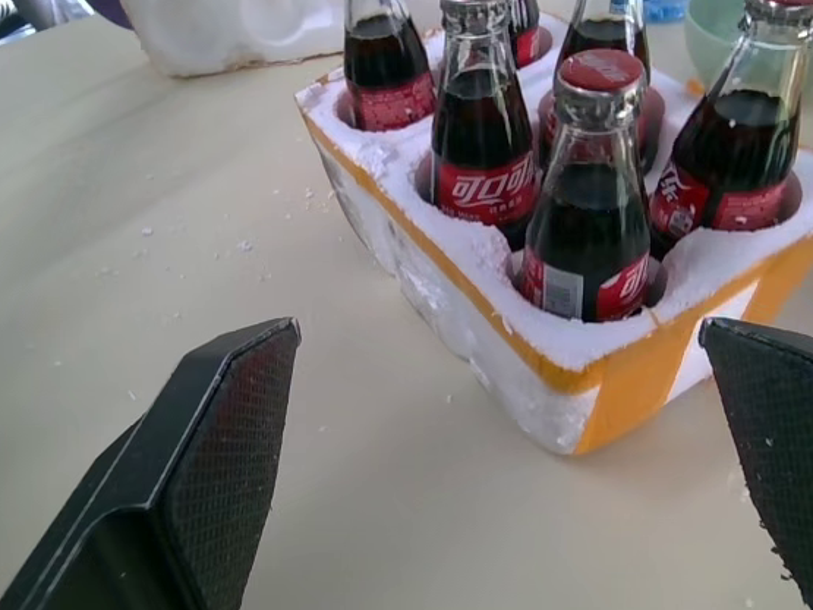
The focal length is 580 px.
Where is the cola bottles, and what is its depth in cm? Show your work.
Pixel: (586, 198)
Edge pixels: (576, 317), (624, 51)
Size in the image = sqrt((624 - 576)^2 + (317 - 51)^2) = 270 px
Actual size: about 9.7 cm
Depth = focal length * actual size / size in the image = 580 * 9.7 / 270 = 20.8 cm
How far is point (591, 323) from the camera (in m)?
0.222
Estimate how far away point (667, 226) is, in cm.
25.9
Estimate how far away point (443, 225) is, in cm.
26.1
